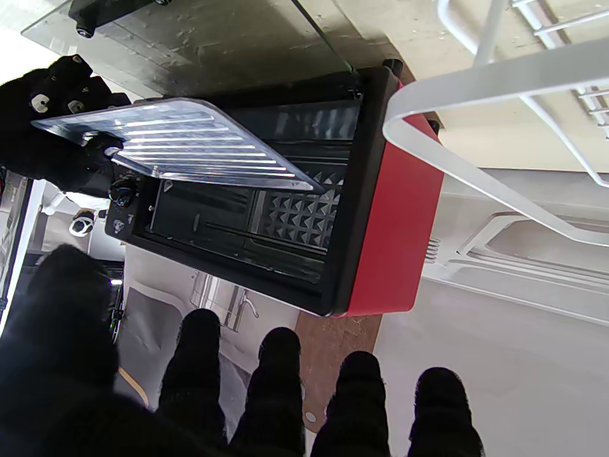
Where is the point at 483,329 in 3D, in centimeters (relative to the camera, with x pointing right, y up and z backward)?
(23.5, -13.4, -47.1)

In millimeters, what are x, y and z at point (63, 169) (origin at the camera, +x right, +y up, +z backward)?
(-212, 52, -290)

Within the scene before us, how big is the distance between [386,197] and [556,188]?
296mm

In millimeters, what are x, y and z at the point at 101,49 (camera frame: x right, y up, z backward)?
(-210, 186, -347)

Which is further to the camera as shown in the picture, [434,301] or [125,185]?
[434,301]

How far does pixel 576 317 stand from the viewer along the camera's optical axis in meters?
0.414

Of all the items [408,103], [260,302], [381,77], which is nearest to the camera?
[408,103]

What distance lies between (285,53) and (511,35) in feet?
0.541

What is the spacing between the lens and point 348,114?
10.26 inches

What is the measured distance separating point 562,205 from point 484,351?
0.668 feet

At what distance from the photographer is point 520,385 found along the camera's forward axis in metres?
0.436

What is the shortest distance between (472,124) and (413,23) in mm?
139

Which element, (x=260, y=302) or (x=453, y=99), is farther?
(x=260, y=302)

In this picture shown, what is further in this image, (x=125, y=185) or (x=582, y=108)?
(x=125, y=185)

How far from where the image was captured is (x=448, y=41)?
248mm

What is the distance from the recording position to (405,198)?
284 mm

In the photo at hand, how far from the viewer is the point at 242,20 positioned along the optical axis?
10.87 inches

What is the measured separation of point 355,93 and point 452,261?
0.321 meters

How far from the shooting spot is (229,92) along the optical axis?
0.355m

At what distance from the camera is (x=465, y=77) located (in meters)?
0.094

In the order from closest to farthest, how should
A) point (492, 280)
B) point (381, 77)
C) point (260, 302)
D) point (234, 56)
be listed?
1. point (381, 77)
2. point (234, 56)
3. point (492, 280)
4. point (260, 302)

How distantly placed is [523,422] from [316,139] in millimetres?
421

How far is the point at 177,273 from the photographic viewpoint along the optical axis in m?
0.918
